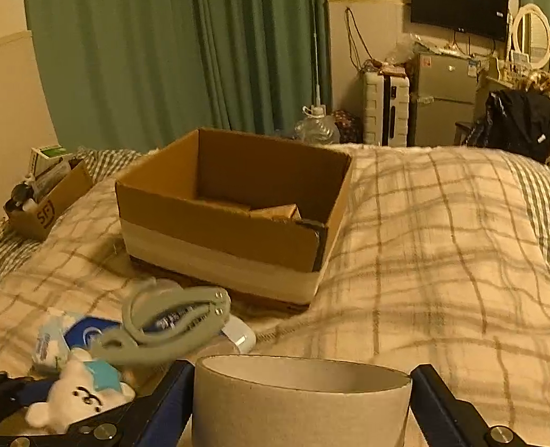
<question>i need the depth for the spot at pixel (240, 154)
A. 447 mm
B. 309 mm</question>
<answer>A</answer>
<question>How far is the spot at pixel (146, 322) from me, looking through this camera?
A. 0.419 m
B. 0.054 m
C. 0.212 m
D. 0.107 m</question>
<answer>C</answer>
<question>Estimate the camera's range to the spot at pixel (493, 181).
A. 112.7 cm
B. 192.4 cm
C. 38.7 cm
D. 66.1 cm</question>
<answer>C</answer>
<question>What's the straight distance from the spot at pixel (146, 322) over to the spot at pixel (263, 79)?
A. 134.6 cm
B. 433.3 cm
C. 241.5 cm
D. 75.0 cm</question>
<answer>C</answer>
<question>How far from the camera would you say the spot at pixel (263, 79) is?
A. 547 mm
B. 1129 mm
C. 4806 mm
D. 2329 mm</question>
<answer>D</answer>
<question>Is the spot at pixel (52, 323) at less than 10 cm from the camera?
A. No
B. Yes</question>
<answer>A</answer>
